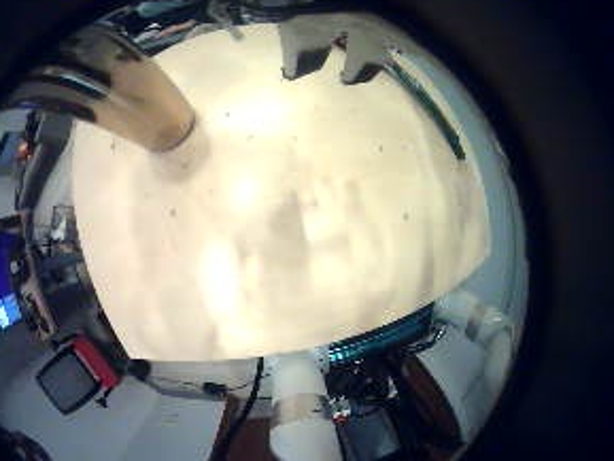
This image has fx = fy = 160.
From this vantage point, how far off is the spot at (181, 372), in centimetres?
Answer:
Roughly 69.4 cm from the viewpoint.
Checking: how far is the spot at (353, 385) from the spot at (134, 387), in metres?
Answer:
About 2.191 m.
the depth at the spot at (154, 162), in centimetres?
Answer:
About 17.4 cm from the camera.
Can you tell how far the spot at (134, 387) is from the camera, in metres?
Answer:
I'd estimate 0.403 m.
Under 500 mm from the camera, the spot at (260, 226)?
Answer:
yes
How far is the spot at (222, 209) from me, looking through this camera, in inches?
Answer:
Approximately 8.1 in.
